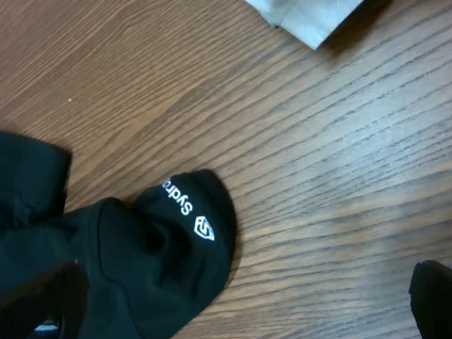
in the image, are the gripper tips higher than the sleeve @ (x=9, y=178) no
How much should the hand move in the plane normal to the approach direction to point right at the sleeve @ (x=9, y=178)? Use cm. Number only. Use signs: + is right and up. [-23.8, -9.4]
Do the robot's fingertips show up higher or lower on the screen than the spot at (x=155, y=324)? higher
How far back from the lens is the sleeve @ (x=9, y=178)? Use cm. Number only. 33.9
